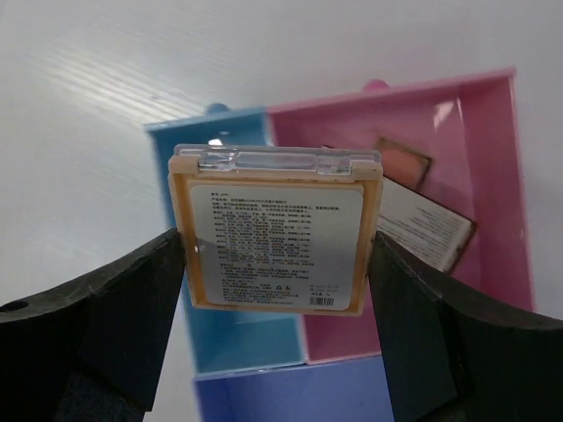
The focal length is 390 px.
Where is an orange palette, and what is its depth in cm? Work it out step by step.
Pixel: (277, 234)
Edges: (177, 224), (374, 234)
Apparent size = √((374 − 177)² + (234 − 224)²) = 197 px
Real size ≈ 6.9 cm
Depth = focal length × real size ÷ apparent size = 390 × 6.9 ÷ 197 = 13.7 cm
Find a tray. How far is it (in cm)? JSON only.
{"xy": [518, 205], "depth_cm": 23.7}
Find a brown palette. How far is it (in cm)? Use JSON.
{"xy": [428, 221], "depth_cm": 27.6}
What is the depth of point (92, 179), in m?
0.31
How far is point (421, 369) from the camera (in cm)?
8.8
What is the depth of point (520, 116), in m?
0.30
